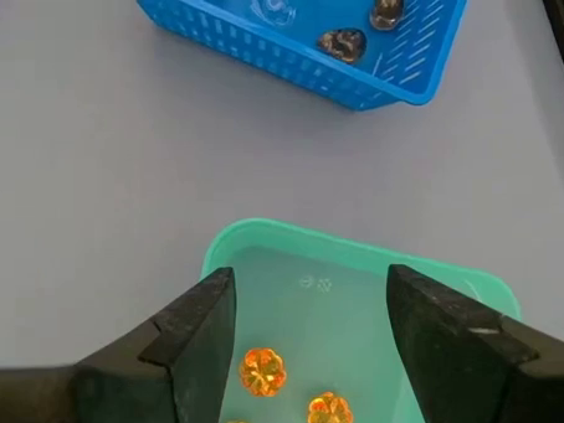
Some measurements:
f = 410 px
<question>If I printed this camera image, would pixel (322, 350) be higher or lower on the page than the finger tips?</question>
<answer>lower</answer>
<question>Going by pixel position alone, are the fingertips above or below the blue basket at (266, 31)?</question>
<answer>below</answer>
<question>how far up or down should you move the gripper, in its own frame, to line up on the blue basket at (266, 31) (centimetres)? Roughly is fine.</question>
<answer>7 cm up</answer>
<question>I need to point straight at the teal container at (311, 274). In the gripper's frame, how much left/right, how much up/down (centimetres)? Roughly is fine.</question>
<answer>1 cm to the right and 4 cm down</answer>
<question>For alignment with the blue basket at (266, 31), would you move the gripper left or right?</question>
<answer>left</answer>
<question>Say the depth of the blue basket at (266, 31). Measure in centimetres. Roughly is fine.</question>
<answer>16 cm</answer>
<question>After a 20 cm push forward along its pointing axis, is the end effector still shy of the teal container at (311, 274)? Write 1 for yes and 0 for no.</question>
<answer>0</answer>
